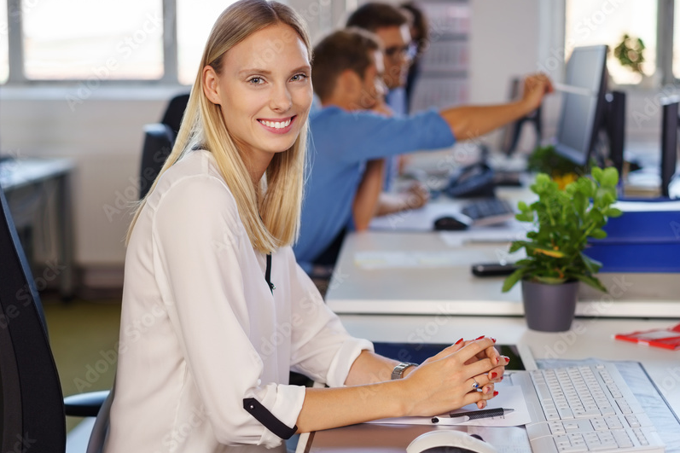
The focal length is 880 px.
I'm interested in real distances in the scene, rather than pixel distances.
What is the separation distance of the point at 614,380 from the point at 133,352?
0.74 m

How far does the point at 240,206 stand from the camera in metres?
1.34

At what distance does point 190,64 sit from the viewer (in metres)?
5.55

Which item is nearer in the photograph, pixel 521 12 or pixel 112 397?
pixel 112 397

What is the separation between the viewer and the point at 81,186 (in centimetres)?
520

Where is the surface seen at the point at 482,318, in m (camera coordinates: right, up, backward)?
(0.31, -0.20, -1.90)

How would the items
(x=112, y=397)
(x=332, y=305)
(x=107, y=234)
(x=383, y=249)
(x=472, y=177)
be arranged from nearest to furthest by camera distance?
1. (x=112, y=397)
2. (x=332, y=305)
3. (x=383, y=249)
4. (x=472, y=177)
5. (x=107, y=234)

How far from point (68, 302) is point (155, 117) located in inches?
46.6

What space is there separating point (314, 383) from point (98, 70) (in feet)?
14.4

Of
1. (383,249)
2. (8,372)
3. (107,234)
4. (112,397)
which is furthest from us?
(107,234)

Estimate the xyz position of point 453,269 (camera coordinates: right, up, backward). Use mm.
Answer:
(294, -110, -2275)

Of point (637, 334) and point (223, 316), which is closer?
point (223, 316)

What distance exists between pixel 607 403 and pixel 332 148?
5.08ft

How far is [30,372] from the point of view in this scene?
1181 millimetres

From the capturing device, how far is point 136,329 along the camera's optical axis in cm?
131

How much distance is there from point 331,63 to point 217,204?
1.77 metres

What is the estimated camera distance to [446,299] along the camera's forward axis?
6.37 ft

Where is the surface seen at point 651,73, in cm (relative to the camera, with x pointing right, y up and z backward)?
(206, 101, -577)

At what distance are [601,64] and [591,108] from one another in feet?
0.44

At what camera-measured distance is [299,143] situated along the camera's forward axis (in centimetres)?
157

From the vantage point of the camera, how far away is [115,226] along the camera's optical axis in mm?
5192

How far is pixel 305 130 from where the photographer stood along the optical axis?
1605 mm
